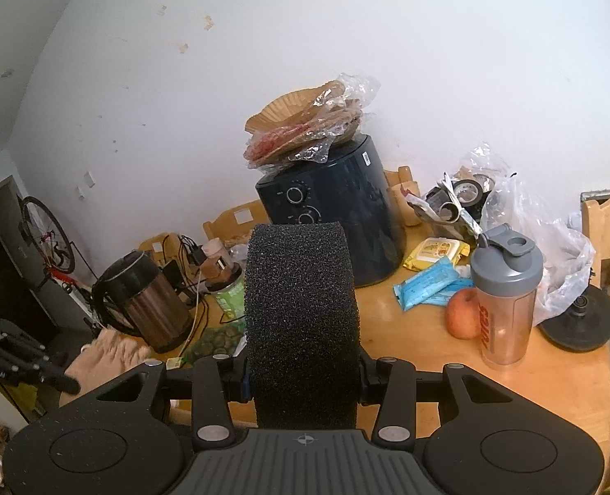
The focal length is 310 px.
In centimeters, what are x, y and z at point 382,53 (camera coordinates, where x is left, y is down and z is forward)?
(-19.8, -50.7, 66.5)

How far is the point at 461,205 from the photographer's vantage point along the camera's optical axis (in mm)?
511

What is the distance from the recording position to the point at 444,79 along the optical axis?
641 mm

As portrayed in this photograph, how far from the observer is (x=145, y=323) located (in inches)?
26.84

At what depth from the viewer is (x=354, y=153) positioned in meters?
0.525

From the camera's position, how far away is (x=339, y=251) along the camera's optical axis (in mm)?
115

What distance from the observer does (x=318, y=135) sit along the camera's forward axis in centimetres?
47.4

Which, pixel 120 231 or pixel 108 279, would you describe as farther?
pixel 120 231

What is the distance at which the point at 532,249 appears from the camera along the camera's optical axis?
23.9 cm

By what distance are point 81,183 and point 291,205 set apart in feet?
5.075

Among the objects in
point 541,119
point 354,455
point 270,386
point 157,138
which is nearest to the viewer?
point 354,455

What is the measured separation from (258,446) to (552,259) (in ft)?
1.647

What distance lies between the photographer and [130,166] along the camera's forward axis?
1.200 m

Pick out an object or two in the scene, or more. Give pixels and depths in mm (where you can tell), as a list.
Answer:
- thick black foam sponge [303,307]: 102 mm
- shaker bottle [505,298]: 269 mm
- dark air fryer [333,216]
- apple [463,312]: 389 mm
- kettle [141,298]: 660 mm

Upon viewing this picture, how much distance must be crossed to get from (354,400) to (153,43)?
1235 mm

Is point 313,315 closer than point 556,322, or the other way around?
point 313,315

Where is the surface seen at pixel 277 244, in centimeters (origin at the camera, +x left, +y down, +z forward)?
(1.1, -0.1, 11.9)

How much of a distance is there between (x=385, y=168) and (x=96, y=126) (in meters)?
1.311
